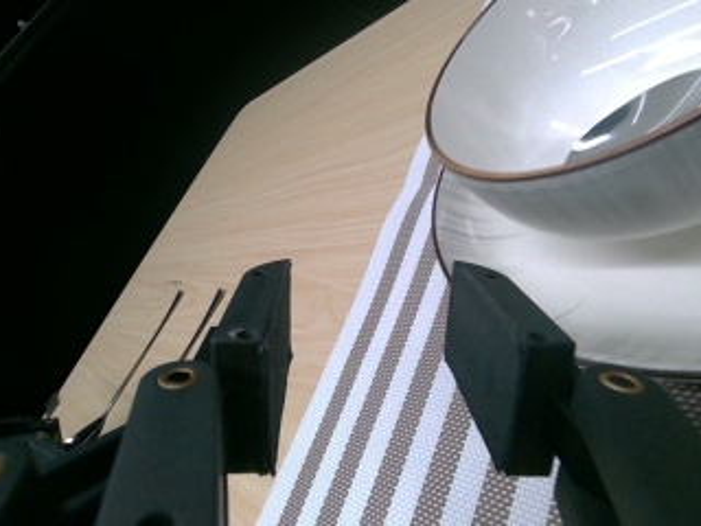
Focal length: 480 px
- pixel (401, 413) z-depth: 19.9 cm
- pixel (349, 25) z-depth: 155.1 cm
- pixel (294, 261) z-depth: 34.0 cm
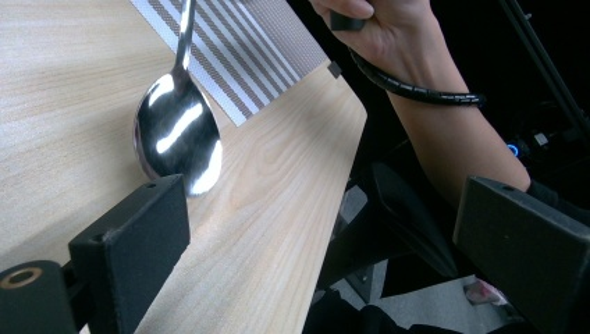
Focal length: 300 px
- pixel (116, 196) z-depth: 11.6 cm
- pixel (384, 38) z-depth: 22.4 cm
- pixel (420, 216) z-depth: 43.7 cm
